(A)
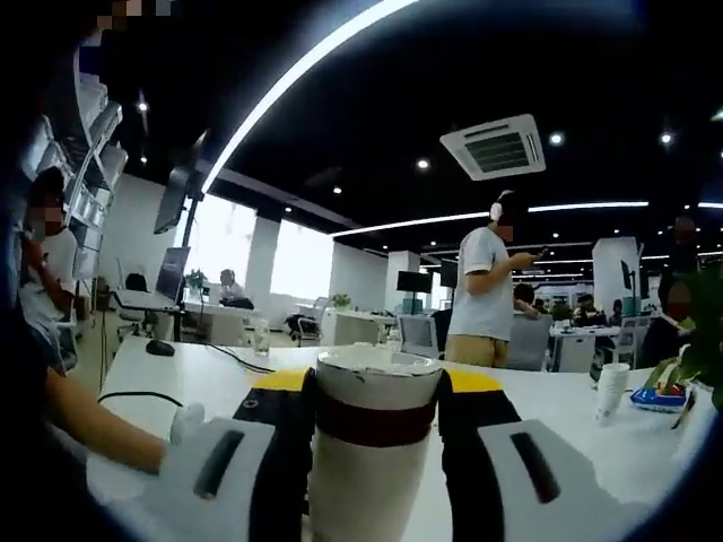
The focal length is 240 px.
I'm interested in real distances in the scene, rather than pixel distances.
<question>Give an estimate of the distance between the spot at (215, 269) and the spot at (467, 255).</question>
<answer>12.9 ft.</answer>
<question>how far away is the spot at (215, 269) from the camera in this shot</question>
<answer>11.4 ft.</answer>
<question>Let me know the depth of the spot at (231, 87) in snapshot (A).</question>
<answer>5.5 ft.</answer>
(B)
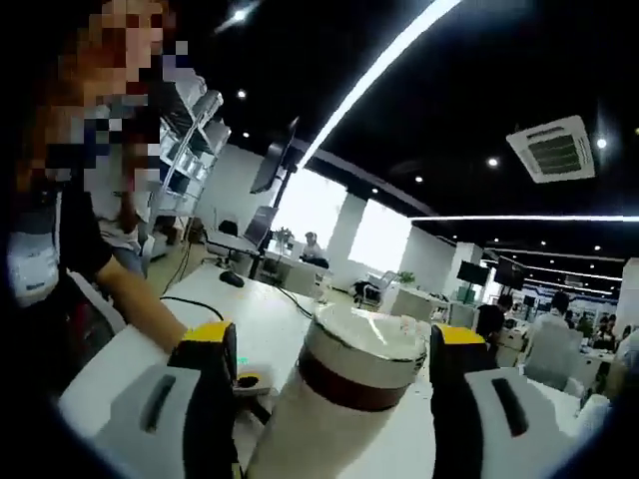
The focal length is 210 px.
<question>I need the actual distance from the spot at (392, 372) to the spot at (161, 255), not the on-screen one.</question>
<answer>10.6 ft.</answer>
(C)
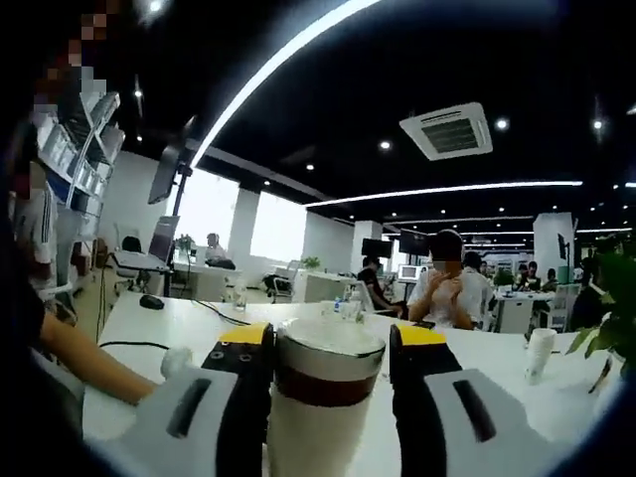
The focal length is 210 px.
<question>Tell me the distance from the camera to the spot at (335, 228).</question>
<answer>19.2 ft.</answer>
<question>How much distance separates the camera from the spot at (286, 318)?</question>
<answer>2.7 ft.</answer>
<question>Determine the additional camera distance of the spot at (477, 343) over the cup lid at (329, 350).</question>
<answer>1.6 ft.</answer>
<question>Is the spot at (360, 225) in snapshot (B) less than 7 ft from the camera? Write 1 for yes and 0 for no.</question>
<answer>0</answer>
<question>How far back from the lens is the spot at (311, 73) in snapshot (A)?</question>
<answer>5.6 ft.</answer>
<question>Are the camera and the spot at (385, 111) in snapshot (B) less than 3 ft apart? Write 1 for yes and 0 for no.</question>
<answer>0</answer>
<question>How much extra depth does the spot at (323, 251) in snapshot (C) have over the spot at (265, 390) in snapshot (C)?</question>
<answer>17.9 ft.</answer>
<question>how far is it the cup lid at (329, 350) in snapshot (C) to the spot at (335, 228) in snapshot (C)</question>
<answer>18.9 ft.</answer>
